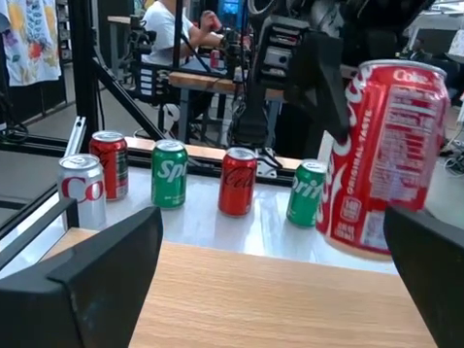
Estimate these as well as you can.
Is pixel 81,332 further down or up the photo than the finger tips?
Pixel 81,332 is further down in the photo.
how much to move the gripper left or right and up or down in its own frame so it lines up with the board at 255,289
The gripper should go 0.2 centimetres left and 12.5 centimetres down.
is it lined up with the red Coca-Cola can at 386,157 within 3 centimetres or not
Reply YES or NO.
NO
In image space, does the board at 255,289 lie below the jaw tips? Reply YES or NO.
YES.
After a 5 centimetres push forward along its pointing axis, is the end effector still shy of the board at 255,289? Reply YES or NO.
YES
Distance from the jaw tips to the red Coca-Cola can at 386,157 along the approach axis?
It's 8.9 centimetres.
